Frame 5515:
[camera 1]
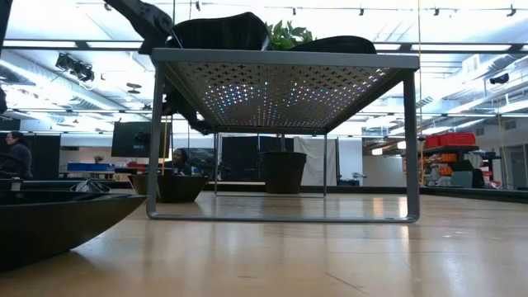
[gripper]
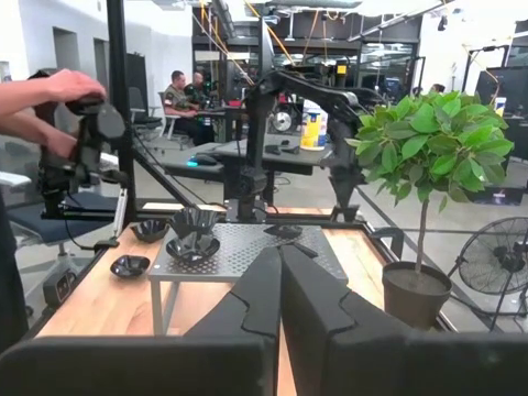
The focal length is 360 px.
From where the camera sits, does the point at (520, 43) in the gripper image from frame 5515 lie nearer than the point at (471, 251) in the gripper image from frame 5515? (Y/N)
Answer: N
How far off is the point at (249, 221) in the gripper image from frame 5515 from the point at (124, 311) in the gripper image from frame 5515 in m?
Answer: 0.49
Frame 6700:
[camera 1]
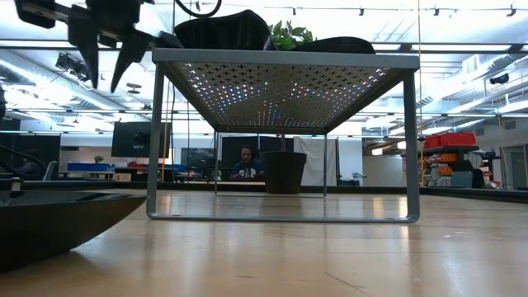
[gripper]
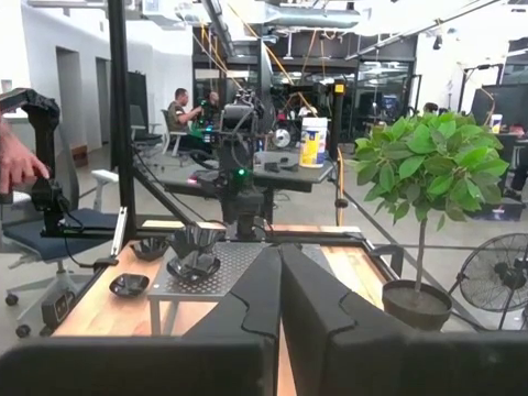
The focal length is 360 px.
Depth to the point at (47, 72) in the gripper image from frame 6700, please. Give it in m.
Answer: 5.12
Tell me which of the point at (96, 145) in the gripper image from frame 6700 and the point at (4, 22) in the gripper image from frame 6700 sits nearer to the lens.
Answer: point at (4, 22) in the gripper image from frame 6700
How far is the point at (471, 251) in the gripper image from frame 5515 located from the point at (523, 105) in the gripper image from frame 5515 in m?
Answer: 3.17
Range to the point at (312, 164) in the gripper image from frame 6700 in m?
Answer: 1.57
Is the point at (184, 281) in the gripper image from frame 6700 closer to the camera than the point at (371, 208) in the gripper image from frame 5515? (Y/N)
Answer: Y
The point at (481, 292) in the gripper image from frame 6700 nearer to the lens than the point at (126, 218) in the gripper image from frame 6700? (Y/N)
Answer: N
